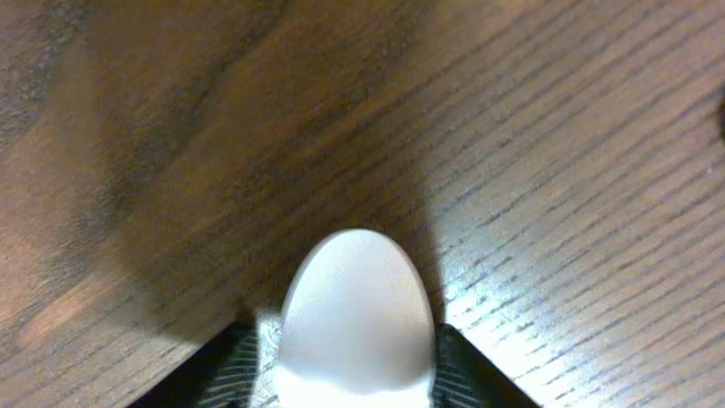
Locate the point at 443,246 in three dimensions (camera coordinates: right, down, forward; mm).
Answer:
(17, 9, 91)

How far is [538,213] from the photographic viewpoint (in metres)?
0.09

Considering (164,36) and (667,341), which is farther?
(667,341)

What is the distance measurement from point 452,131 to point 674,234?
0.05 m

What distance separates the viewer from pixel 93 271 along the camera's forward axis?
8.9 centimetres

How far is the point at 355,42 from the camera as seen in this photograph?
7.7cm

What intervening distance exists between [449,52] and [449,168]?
0.072 ft

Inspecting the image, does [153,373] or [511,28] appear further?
[153,373]

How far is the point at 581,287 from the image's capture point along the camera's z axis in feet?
0.32

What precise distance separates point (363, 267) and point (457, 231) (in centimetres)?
2.1

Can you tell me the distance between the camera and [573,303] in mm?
97

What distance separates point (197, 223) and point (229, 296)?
0.02 meters

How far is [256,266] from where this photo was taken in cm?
9.0

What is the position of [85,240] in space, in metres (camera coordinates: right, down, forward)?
(-0.058, 0.008, 0.086)

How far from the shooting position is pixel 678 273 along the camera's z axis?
0.10m

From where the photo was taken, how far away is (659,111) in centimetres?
8.4

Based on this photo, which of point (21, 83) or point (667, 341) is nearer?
point (21, 83)

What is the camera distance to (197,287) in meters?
0.09

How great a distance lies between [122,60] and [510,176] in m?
0.08

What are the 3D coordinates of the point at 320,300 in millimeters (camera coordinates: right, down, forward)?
(-9, 20, 87)
